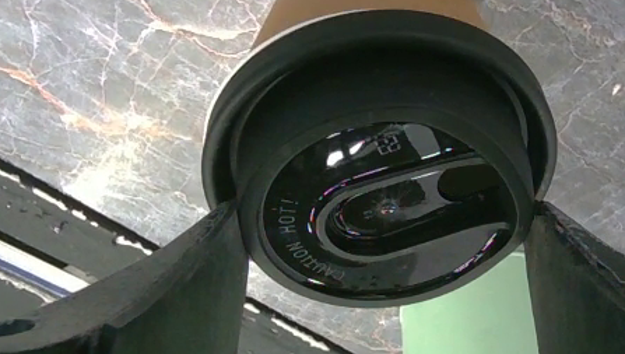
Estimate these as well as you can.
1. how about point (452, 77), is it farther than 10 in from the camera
no
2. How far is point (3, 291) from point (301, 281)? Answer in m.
In the real scene, point (3, 291) and point (301, 281) are separated by 0.256 m, point to point.
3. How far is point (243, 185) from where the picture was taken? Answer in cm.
In this image, the depth of point (243, 185) is roughly 13.7 cm.
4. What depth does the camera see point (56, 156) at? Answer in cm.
From the lens, point (56, 156) is about 29.1 cm away.
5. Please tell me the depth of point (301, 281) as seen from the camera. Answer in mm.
The camera is separated from point (301, 281) by 161 mm.
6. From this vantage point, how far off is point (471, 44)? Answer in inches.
Along the camera's viewing axis, point (471, 44) is 4.9 in out.
